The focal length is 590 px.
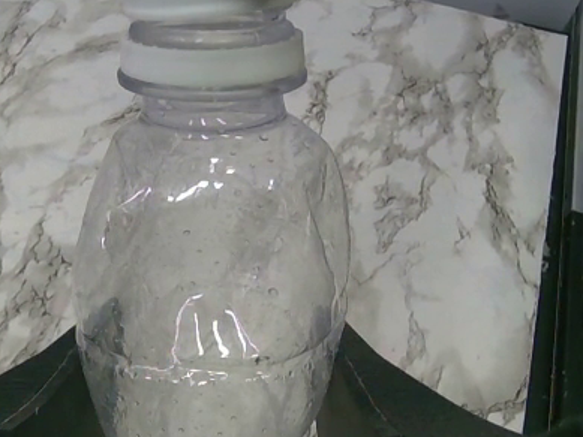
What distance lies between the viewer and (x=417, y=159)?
0.499 metres

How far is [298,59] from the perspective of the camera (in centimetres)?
9.8

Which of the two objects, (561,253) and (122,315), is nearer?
(122,315)

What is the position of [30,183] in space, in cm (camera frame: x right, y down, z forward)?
(-20.2, -2.7, 44.2)

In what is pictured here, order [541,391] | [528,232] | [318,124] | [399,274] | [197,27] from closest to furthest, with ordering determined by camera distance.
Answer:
1. [197,27]
2. [541,391]
3. [399,274]
4. [528,232]
5. [318,124]

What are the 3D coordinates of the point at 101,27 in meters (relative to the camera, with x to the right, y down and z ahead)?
(-0.185, -0.186, 0.565)

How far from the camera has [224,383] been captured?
0.094 meters

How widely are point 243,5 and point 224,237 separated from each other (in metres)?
0.035

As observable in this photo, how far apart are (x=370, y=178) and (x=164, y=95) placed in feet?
1.302

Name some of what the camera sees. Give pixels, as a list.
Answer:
- small clear plastic bottle (207,271)

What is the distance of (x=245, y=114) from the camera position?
0.311 feet

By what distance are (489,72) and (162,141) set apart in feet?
1.777

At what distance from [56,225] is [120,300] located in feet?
1.176

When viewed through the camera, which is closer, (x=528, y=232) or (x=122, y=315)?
(x=122, y=315)

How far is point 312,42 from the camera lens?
582mm

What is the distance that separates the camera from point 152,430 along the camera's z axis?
0.097m

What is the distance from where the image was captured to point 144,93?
9.3cm

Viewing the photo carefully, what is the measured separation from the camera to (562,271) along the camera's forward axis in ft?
1.442
